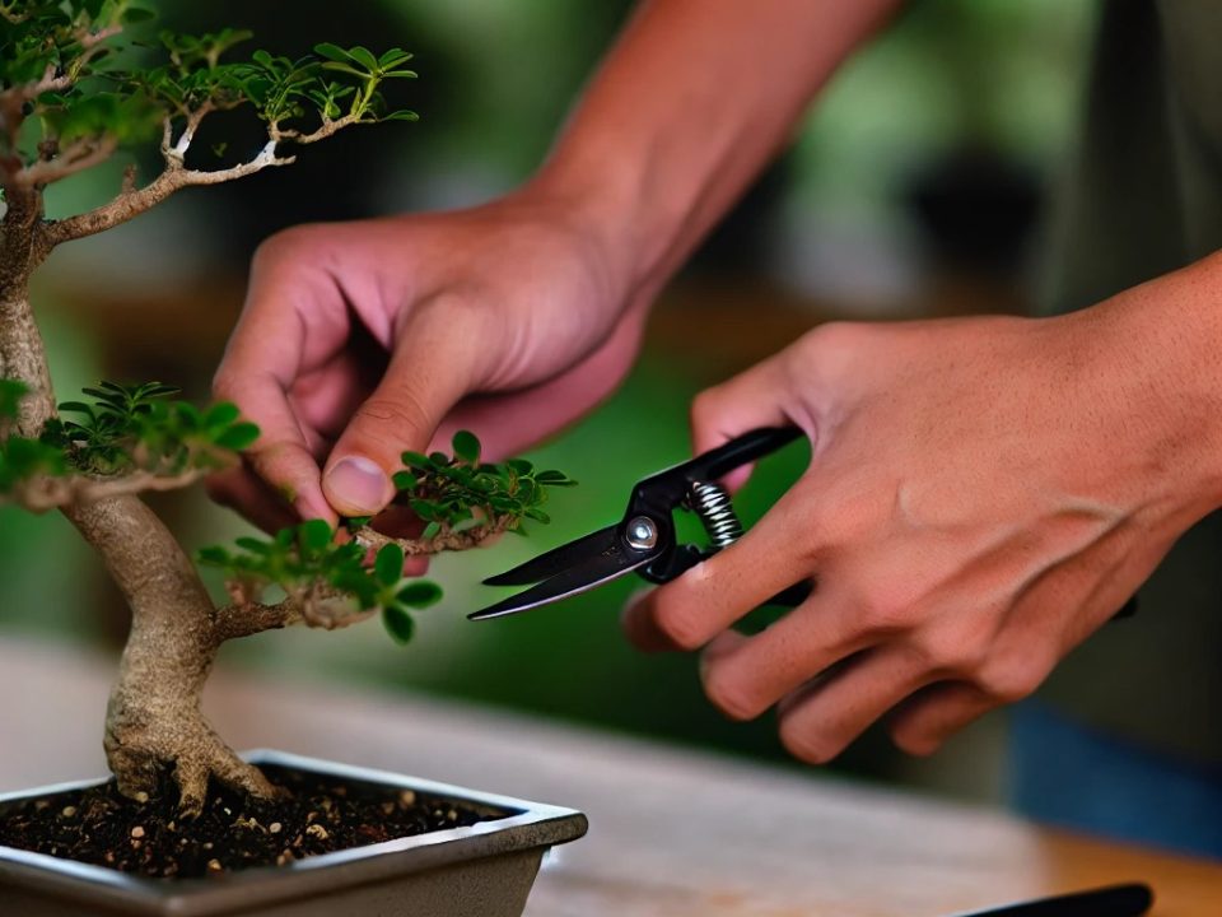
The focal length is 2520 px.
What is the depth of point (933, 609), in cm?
74.0
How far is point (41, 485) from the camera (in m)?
0.603
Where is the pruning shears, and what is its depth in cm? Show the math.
Position in the image: (656, 534)
Edges: (488, 580), (1134, 600)
Size in the image = √((1134 - 488)² + (600 - 580)²) = 646 px
Actual size ≈ 19.1 cm
Distance = focal length × actual size / size in the image = 2520 × 19.1 / 646 = 74.5 cm
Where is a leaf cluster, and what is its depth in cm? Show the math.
Position in the image: (327, 571)
Edges: (200, 550), (439, 599)
Size in the image = √((439 - 200)² + (599 - 550)²) = 244 px
Actual size ≈ 5.9 cm
Distance = focal length × actual size / size in the image = 2520 × 5.9 / 244 = 60.9 cm
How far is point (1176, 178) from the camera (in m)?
0.947
